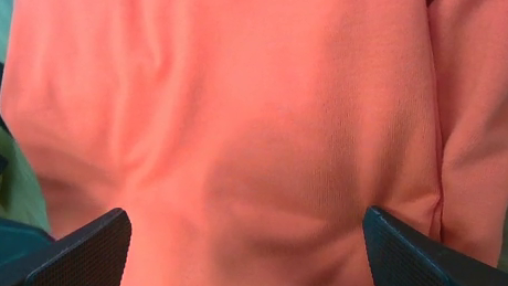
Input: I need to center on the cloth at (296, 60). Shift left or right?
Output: right
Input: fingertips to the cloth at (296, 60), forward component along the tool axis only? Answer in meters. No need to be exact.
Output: 0.03 m
